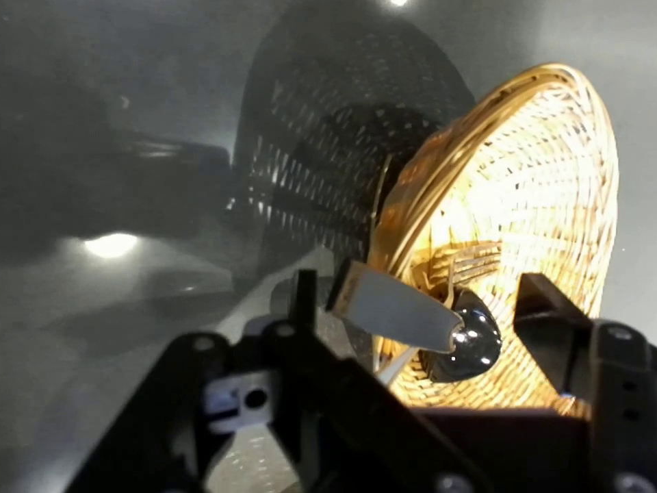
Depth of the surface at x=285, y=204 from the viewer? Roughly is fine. 22 cm or so.
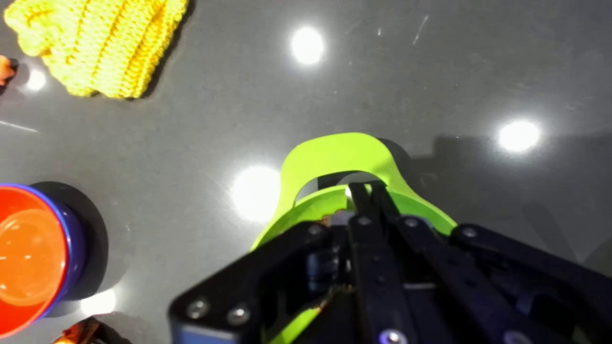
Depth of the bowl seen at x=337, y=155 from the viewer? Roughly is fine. 27 cm or so.
